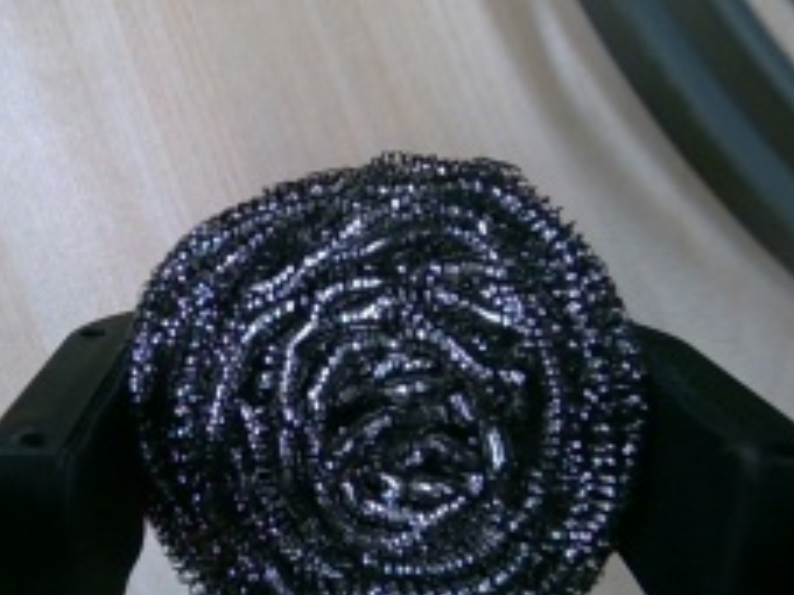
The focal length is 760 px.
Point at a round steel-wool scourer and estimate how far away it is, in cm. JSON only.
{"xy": [390, 372], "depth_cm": 6.3}
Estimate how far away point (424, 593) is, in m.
0.067
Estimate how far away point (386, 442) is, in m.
0.063
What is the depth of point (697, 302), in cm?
14.9
